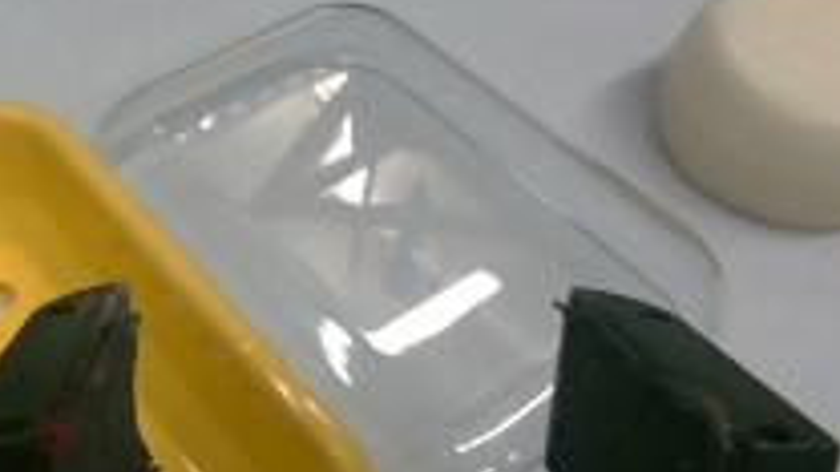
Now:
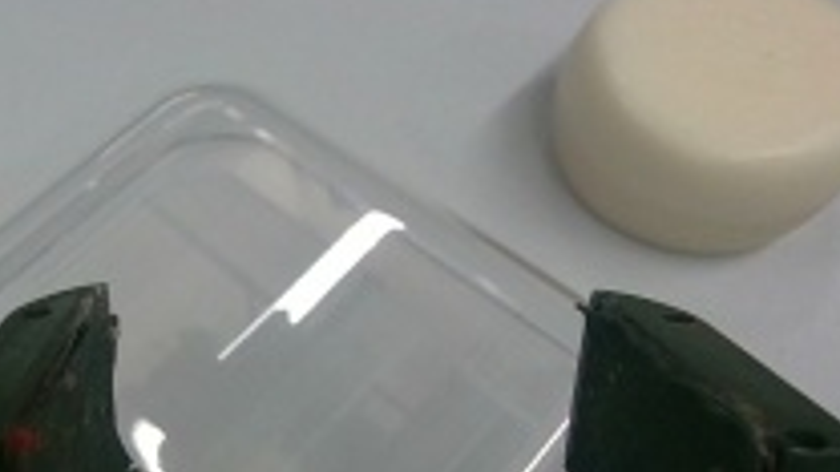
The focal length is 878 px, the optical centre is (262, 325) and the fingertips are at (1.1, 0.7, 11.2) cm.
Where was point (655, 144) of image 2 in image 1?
[760, 102]
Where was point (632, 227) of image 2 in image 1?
[725, 196]
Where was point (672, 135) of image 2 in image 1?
[778, 98]
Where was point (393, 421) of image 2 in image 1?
[474, 312]
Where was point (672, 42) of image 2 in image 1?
[782, 25]
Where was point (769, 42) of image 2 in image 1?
out of view
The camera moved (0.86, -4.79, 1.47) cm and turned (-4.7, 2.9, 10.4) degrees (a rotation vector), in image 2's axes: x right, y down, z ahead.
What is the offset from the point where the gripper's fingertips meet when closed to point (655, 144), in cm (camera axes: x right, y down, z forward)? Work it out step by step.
In image 1: (760, 102)
Lens distortion: small
Without the rotation = (760, 102) rotated by (4.7, -2.9, -10.4) degrees = (662, -53)
Shift in y = -53 - 144 = -197 px
Pixels from centre = -53 - 325 = -378 px
Depth = (focal length * move down - pixels from centre * move ahead) / shift = (878 * (-4.79) - (-378) * 1.47) / (-197) = (-4205.62 - (-555.66)) / (-197) = -3649.96 / (-197) = 18.5 cm
Right of the camera = (x - centre x) * depth / focal length = (655 - 262) * 18.5 / 878 = 8.3 cm
Down from the camera = (y - centre y) * depth / focal length = (144 - 325) * 18.5 / 878 = -3.8 cm
Offset = (right, down, depth) - fingertips = (8.3, -3.8, 18.5) - (1.1, 0.7, 11.2) = (7.2, -4.5, 7.3) cm
Would the fingertips close on that exact spot? no
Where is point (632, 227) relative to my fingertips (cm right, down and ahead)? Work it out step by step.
In image 1: (725, 196)
Lens distortion: small
Without the rotation = (725, 196) rotated by (4.7, -2.9, -10.4) degrees = (641, 48)
Shift in y = 48 - 227 = -179 px
Pixels from centre = 48 - 325 = -277 px
Depth = (focal length * move down - pixels from centre * move ahead) / shift = (878 * (-4.79) - (-277) * 1.47) / (-179) = (-4205.62 - (-407.19)) / (-179) = -3798.43 / (-179) = 21.2 cm
Right of the camera = (x - centre x) * depth / focal length = (632 - 262) * 21.2 / 878 = 8.9 cm
Down from the camera = (y - centre y) * depth / focal length = (227 - 325) * 21.2 / 878 = -2.4 cm
Offset = (right, down, depth) - fingertips = (8.9, -2.4, 21.2) - (1.1, 0.7, 11.2) = (7.8, -3.1, 10.0) cm
Would the fingertips close on that exact spot? no
